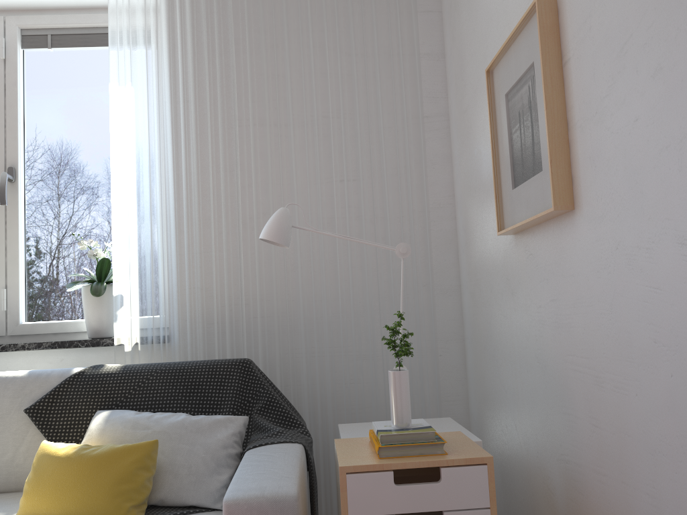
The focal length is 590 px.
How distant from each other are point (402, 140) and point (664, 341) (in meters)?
1.56

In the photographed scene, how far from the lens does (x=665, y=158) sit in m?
1.03

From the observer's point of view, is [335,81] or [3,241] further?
[3,241]

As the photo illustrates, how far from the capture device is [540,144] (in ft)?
4.81

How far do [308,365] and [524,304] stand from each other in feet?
3.15

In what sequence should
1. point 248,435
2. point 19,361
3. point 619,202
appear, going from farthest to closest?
point 19,361, point 248,435, point 619,202

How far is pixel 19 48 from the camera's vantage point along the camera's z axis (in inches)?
106

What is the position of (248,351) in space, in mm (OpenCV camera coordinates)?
(-378, 331, 2367)

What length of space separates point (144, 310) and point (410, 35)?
1.56 metres

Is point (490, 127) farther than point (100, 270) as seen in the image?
No

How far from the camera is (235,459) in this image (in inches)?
70.0

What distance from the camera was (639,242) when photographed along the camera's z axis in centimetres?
113

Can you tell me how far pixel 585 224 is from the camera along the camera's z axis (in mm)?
1343

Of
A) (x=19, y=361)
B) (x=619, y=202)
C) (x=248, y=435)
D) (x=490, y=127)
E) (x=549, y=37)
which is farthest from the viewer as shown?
(x=19, y=361)

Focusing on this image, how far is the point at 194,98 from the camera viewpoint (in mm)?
2438

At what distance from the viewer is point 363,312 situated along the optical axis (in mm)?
2375

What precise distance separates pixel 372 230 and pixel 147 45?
1.18m

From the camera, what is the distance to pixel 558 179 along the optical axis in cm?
140

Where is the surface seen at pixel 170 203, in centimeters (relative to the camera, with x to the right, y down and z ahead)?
(-69, -26, 238)

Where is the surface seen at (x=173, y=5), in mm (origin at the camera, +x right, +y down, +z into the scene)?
(-696, -1073, 2434)

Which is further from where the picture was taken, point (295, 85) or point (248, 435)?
point (295, 85)

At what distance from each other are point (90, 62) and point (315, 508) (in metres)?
2.19

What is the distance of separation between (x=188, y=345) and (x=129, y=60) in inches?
46.9
